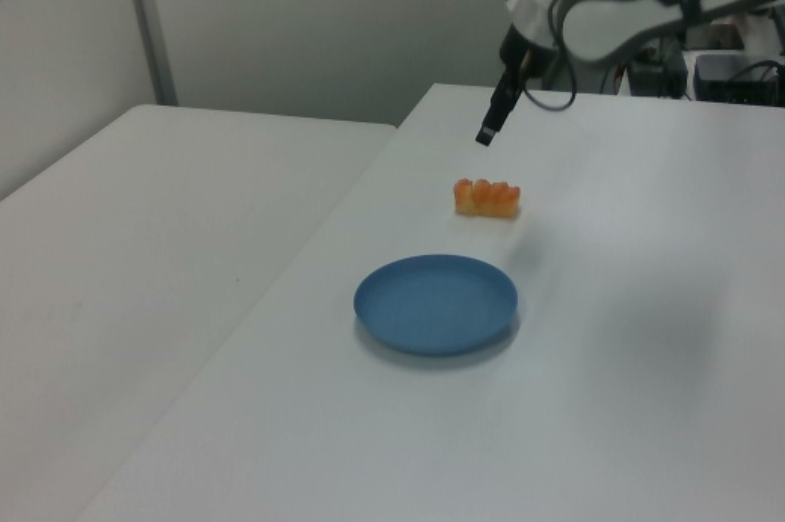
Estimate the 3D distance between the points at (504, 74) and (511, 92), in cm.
5.1
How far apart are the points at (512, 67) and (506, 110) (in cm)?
5.7
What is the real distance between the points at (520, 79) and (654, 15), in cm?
25.8
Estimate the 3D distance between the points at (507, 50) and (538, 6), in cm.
8.2
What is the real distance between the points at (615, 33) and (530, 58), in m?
0.20
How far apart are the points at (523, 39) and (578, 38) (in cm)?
16.5
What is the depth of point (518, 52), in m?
1.20
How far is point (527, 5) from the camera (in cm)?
115.1
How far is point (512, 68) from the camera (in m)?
1.22
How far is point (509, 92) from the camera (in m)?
1.21
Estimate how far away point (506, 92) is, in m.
1.21
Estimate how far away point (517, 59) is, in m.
1.21
